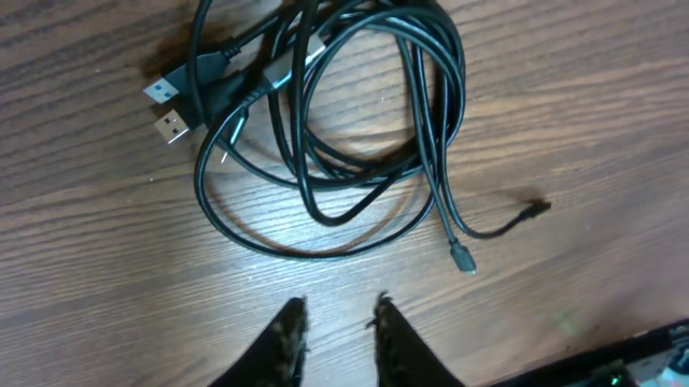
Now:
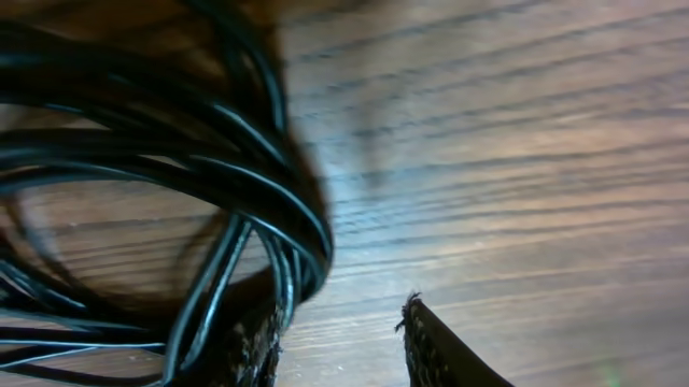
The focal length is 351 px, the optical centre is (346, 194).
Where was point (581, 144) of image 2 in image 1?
[491, 110]
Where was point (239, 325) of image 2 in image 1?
on the gripper
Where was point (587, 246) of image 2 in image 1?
[507, 170]
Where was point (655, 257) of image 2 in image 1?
[543, 175]
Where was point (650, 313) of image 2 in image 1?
[554, 218]
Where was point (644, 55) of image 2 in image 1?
[505, 69]
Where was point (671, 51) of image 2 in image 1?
[515, 66]
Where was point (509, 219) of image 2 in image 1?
[466, 155]
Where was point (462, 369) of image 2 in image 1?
on the gripper
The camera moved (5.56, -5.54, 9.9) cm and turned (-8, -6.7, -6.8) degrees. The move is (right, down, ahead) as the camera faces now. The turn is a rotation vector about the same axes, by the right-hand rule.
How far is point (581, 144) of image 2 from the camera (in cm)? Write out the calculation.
Match in image 1: (491, 110)
Lens distortion: small
Without the rotation = (491, 110) rotated by (8, 6.7, 6.8) degrees = (563, 72)
Shift in y = 72 − 144 = -72 px
Pixels from centre = 72 − 194 = -122 px
Depth = (focal length × move down − pixels from centre × move ahead) / shift = (351 × (-5.54) − (-122) × 9.9) / (-72) = (-1944.54 − (-1207.8)) / (-72) = -736.74 / (-72) = 10.2 cm
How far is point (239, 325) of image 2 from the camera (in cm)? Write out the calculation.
Match in image 1: it moves with the camera, so can't triangulate
Depth ≈ 7.5 cm
